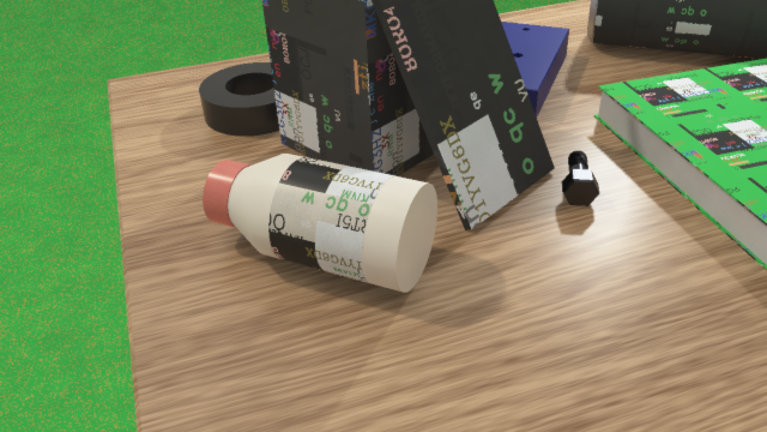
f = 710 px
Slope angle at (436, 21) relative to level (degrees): 60
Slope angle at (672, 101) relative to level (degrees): 0
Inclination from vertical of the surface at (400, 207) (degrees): 66
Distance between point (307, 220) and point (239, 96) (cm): 16.1
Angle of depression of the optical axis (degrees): 36
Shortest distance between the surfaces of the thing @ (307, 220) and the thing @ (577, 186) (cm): 7.3
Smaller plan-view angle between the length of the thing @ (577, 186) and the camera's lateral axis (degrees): 81
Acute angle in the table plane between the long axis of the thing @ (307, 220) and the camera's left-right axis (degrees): 24
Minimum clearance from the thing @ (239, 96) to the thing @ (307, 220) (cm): 8.1
